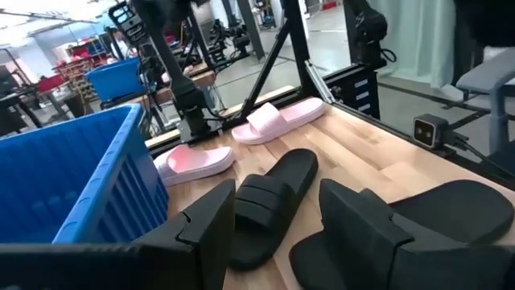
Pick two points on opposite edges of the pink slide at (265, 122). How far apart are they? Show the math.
True size ≈ 25.4 cm
Endpoints: (234, 137), (318, 98)
Size in the image = √((318 - 234)² + (137 - 98)²) = 93 px
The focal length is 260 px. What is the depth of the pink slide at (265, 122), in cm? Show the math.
Distance from the camera = focal length × true size / size in the image = 260 × 25.4 / 93 = 71.0 cm
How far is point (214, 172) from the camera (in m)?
0.585
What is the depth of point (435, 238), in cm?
6.1
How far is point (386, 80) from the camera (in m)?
3.206
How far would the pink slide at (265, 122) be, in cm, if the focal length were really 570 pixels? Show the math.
Distance from the camera = focal length × true size / size in the image = 570 × 25.4 / 93 = 155.7 cm
